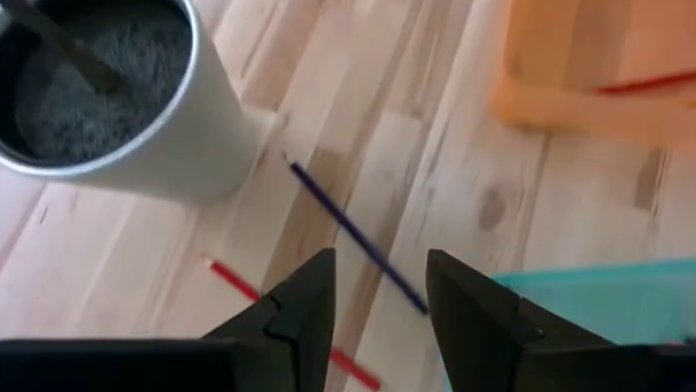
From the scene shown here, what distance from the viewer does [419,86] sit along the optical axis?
322 mm

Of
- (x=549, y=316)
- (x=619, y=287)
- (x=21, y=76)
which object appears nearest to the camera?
(x=549, y=316)

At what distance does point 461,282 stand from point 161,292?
289 millimetres

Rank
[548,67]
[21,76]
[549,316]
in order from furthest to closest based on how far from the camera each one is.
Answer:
1. [548,67]
2. [21,76]
3. [549,316]

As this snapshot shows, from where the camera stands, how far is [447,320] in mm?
88

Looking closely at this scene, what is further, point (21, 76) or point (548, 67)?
point (548, 67)

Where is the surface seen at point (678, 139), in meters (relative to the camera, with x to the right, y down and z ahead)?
(0.247, -0.042, 0.272)

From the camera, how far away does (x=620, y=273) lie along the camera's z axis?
26.7cm

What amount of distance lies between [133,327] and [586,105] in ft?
1.234

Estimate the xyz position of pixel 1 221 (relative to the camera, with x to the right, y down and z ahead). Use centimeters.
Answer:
(-31.0, 2.3, 33.4)

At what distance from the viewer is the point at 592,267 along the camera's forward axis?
0.887 ft

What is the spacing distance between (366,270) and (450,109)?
0.151 metres

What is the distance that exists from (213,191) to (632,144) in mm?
332

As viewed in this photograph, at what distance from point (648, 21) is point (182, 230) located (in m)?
0.435

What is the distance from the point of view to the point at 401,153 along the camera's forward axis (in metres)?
0.309

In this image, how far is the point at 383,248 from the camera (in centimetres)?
29.1

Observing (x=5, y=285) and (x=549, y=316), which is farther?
(x=5, y=285)

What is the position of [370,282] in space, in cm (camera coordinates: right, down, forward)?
(1.7, 6.7, 28.6)

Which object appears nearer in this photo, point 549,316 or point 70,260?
point 549,316

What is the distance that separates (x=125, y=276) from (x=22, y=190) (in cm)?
13.5

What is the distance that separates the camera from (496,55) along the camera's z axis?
0.321m

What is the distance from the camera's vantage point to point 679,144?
0.912 ft

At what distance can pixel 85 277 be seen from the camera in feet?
1.027
